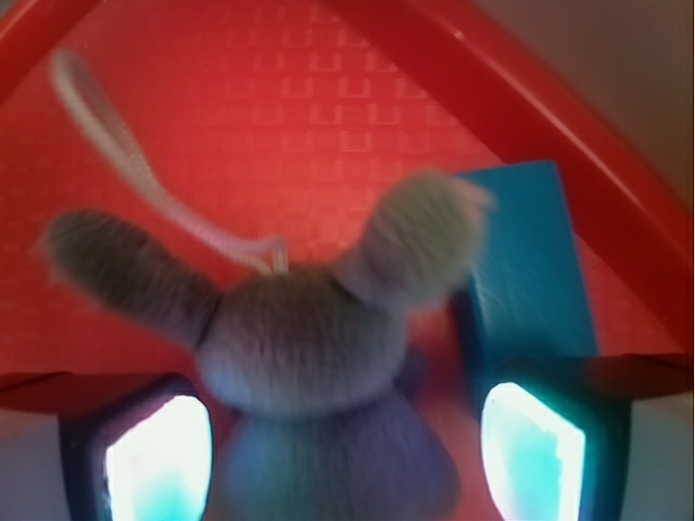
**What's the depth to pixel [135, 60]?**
0.113 m.

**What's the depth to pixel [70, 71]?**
0.113 m.

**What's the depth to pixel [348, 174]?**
0.112 m.

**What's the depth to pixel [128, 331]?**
0.108 m.

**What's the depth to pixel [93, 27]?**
0.113 m.

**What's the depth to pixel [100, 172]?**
0.111 m.

